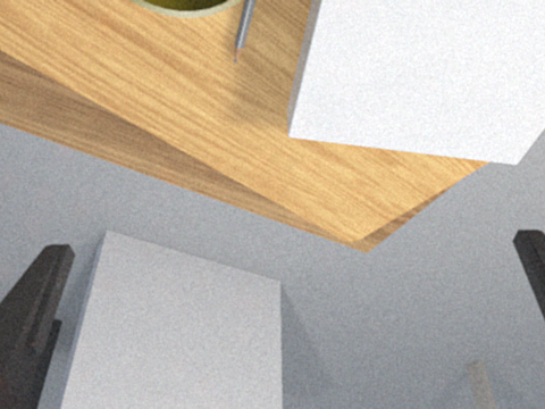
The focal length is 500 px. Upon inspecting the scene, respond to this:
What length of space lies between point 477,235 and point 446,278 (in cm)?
31.1

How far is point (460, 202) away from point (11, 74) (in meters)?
1.571

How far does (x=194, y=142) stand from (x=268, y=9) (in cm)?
13.4

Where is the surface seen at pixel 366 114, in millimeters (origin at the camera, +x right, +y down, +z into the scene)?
(67, -64, 352)

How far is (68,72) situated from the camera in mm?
366

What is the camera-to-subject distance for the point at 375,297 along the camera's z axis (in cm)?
219.4

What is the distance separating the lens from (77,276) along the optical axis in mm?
2041

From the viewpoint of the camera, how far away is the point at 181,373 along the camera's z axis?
1.632m

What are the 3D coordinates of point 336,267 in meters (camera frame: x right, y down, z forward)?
(0.261, 0.255, 2.005)

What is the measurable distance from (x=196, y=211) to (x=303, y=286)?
645 mm

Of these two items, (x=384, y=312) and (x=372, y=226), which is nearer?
(x=372, y=226)

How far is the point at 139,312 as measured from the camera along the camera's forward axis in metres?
1.677

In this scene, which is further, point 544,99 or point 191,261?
point 191,261

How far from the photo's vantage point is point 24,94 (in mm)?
382

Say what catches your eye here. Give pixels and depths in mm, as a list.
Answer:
- box [444, 72]: 325 mm

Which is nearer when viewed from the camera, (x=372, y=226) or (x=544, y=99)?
(x=544, y=99)

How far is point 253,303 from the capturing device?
1938mm

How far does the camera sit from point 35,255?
75.60 inches
